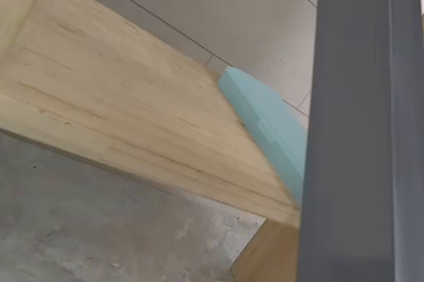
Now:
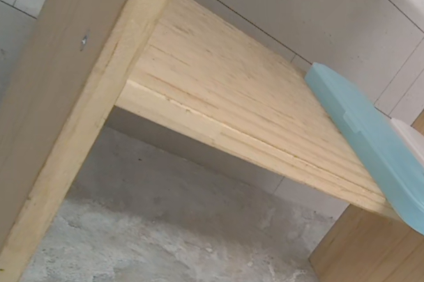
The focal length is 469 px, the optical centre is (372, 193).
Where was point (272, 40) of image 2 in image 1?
[185, 40]
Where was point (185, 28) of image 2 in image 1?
[73, 27]
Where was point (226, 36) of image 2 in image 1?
[125, 37]
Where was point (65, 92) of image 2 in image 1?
out of view
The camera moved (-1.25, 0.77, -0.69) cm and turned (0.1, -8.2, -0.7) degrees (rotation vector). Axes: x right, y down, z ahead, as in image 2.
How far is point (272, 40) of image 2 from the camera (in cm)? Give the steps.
Same point in image 1: (185, 40)
Lens distortion: small, but non-square pixels can throw off triangulation
Depth: about 61.6 cm
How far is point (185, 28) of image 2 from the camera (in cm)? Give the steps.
Same point in image 1: (73, 27)
Lens distortion: small, but non-square pixels can throw off triangulation
Depth: about 31.5 cm
